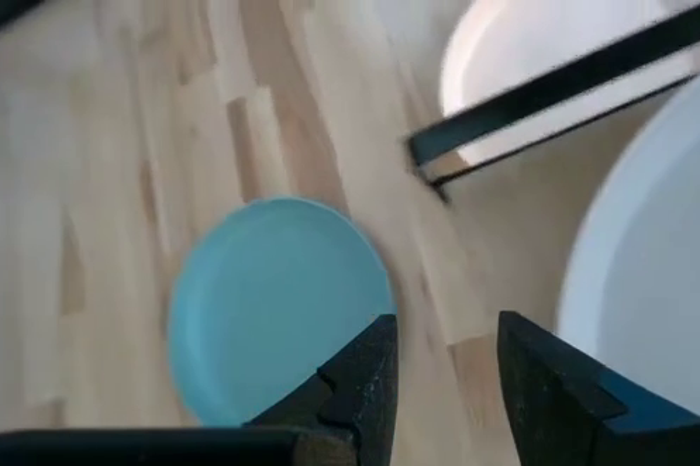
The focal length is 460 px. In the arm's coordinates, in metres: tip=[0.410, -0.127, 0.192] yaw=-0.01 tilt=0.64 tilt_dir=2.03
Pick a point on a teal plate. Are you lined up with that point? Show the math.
Teal plate: pixel (278, 304)
Where the gripper would land if lowered vertically: (522, 341)
Gap right in the image ~ -0.179 m
Gap up in the image ~ 0.028 m
Image right, in the arm's axes = (cos(yaw), sin(yaw)) = (cos(-0.01), sin(-0.01)) = (1.000, -0.010)
Image up, in the arm's axes = (-sin(yaw), cos(yaw)) = (0.010, 1.000)
Move = gap right * image right + gap up * image up = -0.179 * (1.000, -0.010) + 0.028 * (0.010, 1.000) = (-0.179, 0.030) m
Goal = tip + move = (0.410, -0.127) + (-0.179, 0.030) = (0.231, -0.097) m
Distance to move = sqrt((-0.179)**2 + 0.030**2) = 0.181 m
Lined up (within 0.02 m)? 0.181 >= 0.02, so no
